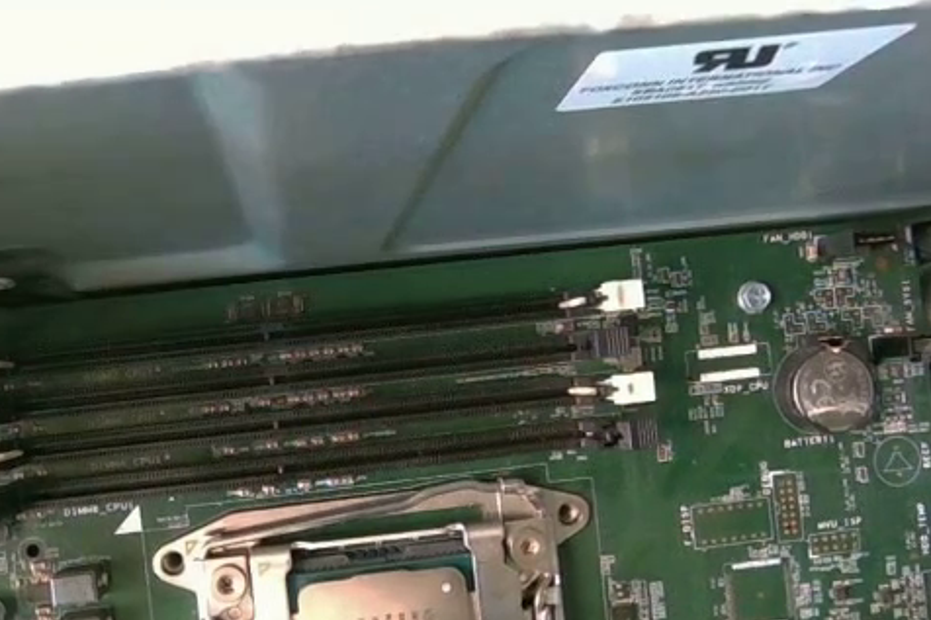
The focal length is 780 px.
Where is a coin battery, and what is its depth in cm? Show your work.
Position in the image: (828, 386)
Opposite edges: (773, 386), (875, 386)
Apparent size = 875 - 773 = 102 px
Real size ≈ 2.4 cm
Depth = focal length × real size / apparent size = 780 × 2.4 / 102 = 18.4 cm
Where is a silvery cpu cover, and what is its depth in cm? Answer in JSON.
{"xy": [509, 595], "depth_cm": 18.0}
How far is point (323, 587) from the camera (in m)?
0.177
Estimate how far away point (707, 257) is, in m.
0.192
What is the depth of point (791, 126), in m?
0.106
